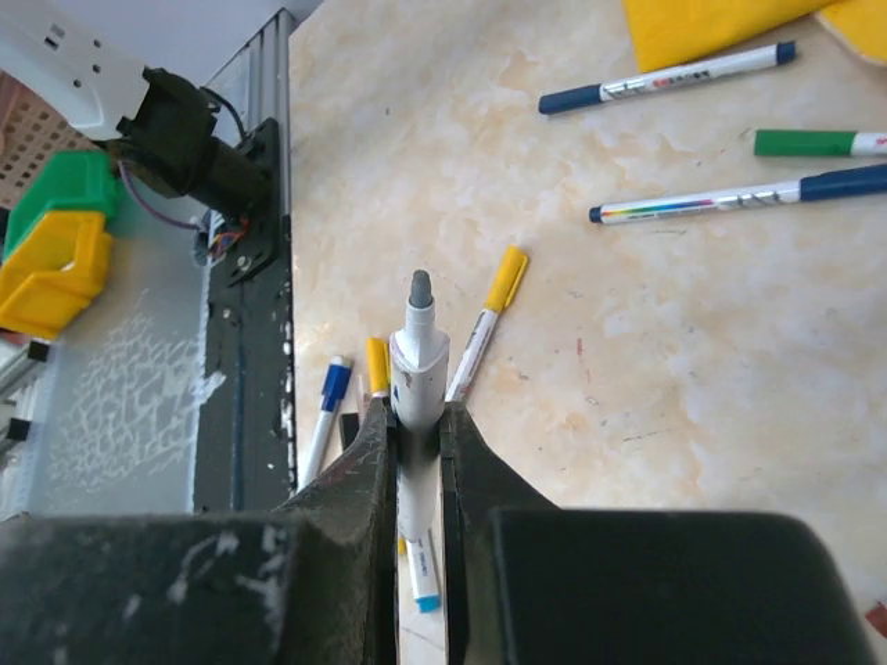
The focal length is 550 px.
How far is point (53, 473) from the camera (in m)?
0.628
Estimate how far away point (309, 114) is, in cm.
55.9
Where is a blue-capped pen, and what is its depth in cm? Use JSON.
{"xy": [340, 366], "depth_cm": 38.2}
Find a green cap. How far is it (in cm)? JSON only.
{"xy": [771, 142], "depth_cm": 25.2}
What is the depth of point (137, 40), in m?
0.702
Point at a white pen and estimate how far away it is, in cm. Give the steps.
Position in the image: (420, 347)
Edge pixels: (392, 405), (444, 405)
Apparent size = 444 - 392 = 52 px
Physical size: about 1.1 cm
Depth = focal length * physical size / apparent size = 550 * 1.1 / 52 = 11.6 cm
